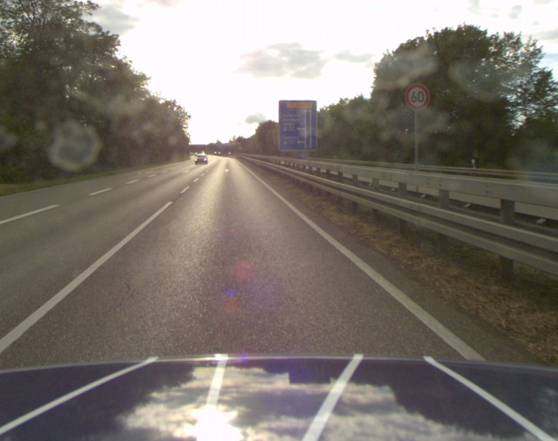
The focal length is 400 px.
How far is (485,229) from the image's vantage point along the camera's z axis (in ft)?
17.6

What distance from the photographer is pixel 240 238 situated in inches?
306

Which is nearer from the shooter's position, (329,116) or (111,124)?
(111,124)

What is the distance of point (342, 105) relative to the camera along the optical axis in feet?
191

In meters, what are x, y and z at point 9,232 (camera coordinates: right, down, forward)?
(-6.10, 0.32, 8.41)

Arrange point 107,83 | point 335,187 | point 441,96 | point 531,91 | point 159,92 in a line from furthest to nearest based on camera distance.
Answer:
point 159,92 → point 107,83 → point 531,91 → point 441,96 → point 335,187

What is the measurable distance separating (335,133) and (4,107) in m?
50.1

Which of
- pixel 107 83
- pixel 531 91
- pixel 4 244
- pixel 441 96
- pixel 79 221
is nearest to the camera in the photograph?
pixel 4 244

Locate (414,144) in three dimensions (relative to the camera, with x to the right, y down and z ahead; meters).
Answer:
(12.38, -7.28, 38.65)

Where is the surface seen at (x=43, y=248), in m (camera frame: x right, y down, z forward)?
(-4.37, 0.53, 6.99)

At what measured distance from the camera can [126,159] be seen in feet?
148

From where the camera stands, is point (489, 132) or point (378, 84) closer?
point (489, 132)

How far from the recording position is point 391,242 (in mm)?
7042

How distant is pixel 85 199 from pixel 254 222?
8398 millimetres

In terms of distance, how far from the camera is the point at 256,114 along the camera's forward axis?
82.1 ft

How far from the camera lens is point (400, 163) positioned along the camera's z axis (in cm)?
3689

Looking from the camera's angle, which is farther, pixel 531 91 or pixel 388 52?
pixel 388 52

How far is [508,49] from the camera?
99.9 ft

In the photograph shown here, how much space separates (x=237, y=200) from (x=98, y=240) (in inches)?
255

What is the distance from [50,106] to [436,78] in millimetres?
29966

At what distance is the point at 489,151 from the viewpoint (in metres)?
31.8

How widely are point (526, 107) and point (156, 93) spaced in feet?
152

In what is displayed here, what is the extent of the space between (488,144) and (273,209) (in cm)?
2572
